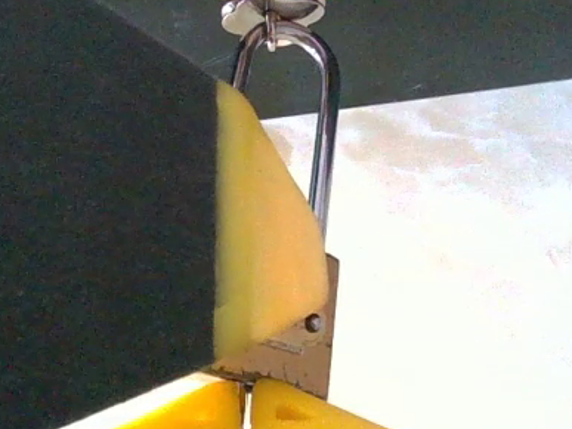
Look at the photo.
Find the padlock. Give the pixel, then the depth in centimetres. (x=311, y=343), 10 cm
